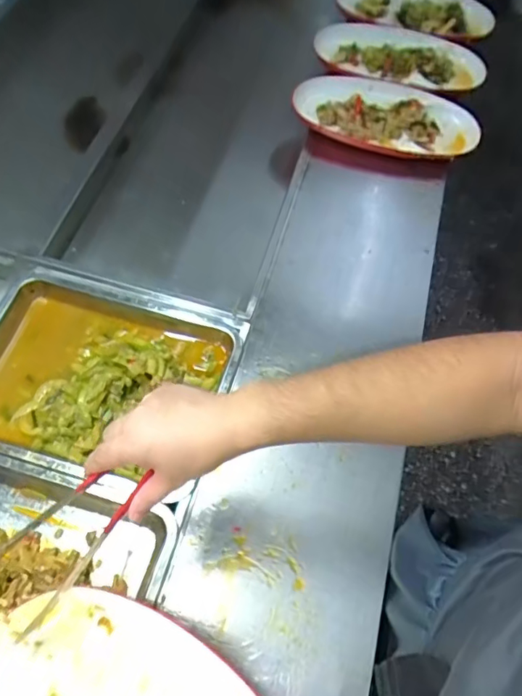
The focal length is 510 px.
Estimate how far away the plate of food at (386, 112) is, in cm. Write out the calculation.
Endpoints: (292, 97), (481, 139)
Physical size ≈ 34.2 cm
Size in the image = sqrt((481 - 292)^2 + (139 - 97)^2) = 194 px
Distance = focal length * physical size / size in the image = 510 * 34.2 / 194 = 89.9 cm
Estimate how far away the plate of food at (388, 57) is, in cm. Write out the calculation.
Endpoints: (314, 39), (486, 73)
Physical size ≈ 32.6 cm
Size in the image = sqrt((486 - 314)^2 + (73 - 39)^2) = 175 px
Distance = focal length * physical size / size in the image = 510 * 32.6 / 175 = 95.0 cm
